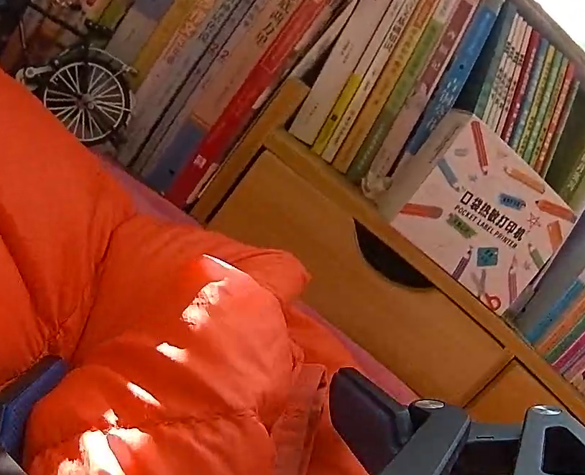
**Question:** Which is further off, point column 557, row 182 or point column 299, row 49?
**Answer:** Measured from the camera, the farther of point column 557, row 182 and point column 299, row 49 is point column 557, row 182.

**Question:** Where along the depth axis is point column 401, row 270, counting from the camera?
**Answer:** The camera is separated from point column 401, row 270 by 36.9 centimeters.

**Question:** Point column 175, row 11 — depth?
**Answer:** From the lens, point column 175, row 11 is about 37.8 centimeters away.

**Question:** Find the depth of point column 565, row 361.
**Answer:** Looking through the camera, point column 565, row 361 is about 40.2 centimeters away.

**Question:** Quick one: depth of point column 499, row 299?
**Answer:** Point column 499, row 299 appears at a camera distance of 37.2 centimeters.

